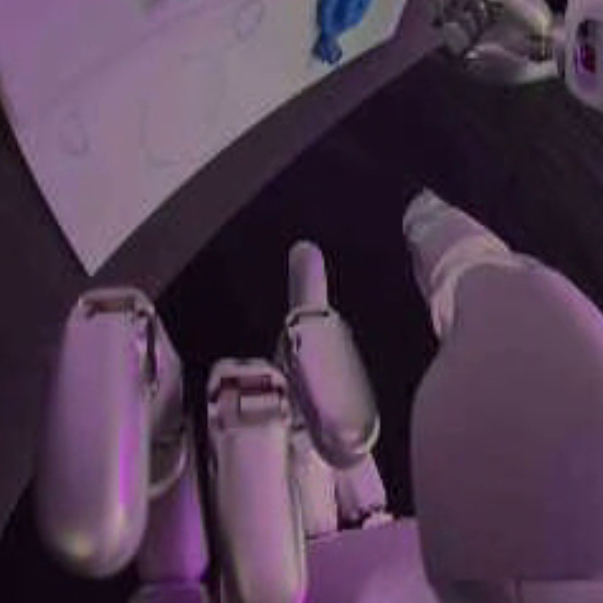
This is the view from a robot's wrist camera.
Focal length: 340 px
> depth of the surface at (257, 49)
Reply in plain English.
The surface at (257, 49) is at a depth of 225 mm.
> Length of the straight line joining the surface at (330, 102) and the surface at (257, 49)? Reply in plain English.
A string stretched from the surface at (330, 102) to the surface at (257, 49) would measure 206 mm.
> Estimate the distance that separates the surface at (279, 153) and the surface at (282, 140). Reply in plain English.
The straight-line distance between the surface at (279, 153) and the surface at (282, 140) is 14 mm.
> Range to the surface at (87, 269)? Reply in plain English.
The surface at (87, 269) has a depth from the camera of 214 mm.
